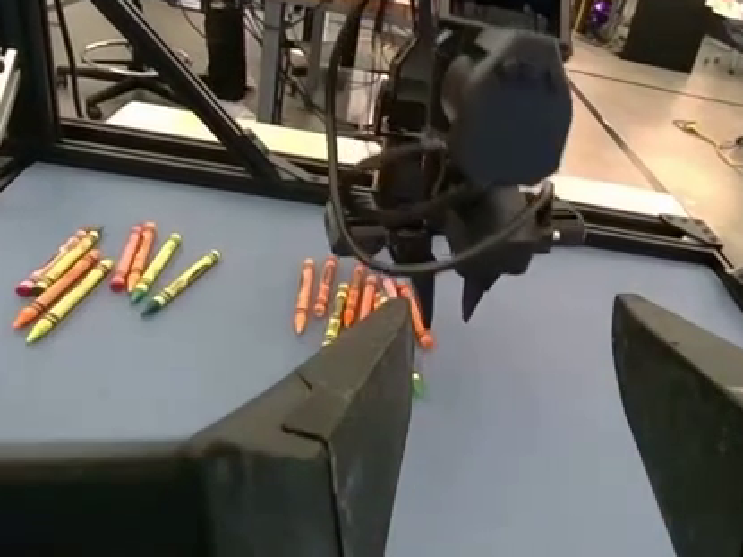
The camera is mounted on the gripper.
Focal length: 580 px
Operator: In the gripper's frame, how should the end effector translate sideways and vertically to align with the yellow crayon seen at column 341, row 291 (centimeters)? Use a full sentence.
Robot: To line the gripper up with the yellow crayon seen at column 341, row 291 in its own frame, it should move 10.3 cm to the left and 16.0 cm down.
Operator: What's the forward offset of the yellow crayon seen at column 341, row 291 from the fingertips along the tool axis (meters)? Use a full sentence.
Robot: The remaining forward travel before the fingers are even with the yellow crayon seen at column 341, row 291 is 0.335 m.
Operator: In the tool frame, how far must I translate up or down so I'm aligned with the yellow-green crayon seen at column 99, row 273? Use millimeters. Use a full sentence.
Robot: For the arm to point straight at the yellow-green crayon seen at column 99, row 273, its up/down shift in the gripper's frame is 127 mm down.
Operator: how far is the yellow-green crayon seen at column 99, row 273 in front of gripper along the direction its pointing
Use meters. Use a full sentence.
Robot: Along where the gripper points, the separation between its tips and the yellow-green crayon seen at column 99, row 273 is 0.297 m.
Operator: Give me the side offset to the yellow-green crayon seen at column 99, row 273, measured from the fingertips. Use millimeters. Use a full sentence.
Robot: The sideways correction needed to align the end effector with the yellow-green crayon seen at column 99, row 273 is 276 mm to the left.
